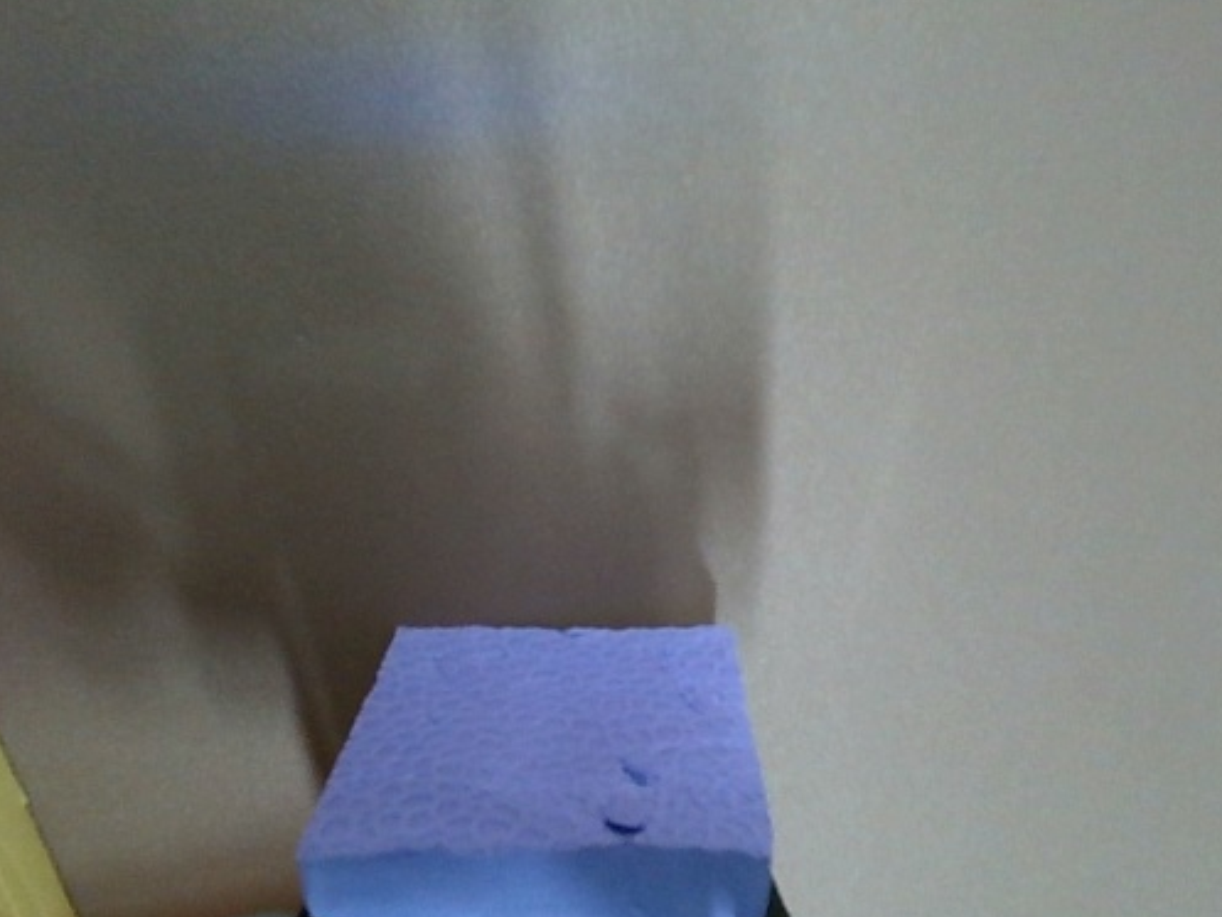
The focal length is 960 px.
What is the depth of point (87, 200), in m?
0.133
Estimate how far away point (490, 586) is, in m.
0.165
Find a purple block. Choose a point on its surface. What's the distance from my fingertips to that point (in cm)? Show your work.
Where the fingertips would meet: pixel (557, 904), depth: about 16.4 cm
Purple block: pixel (551, 755), depth: about 12.7 cm
Ahead = object depth - fingertip depth = 12.7 - 16.4 = -3.7 cm
Right of the fingertips: about 0.2 cm
Down from the fingertips: about -3.4 cm
Distance = sqrt(ahead^2 + right^2 + down^2) = sqrt((-3.7)^2 + 0.2^2 + (-3.4)^2) = 5.0 cm
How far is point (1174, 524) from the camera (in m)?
0.180
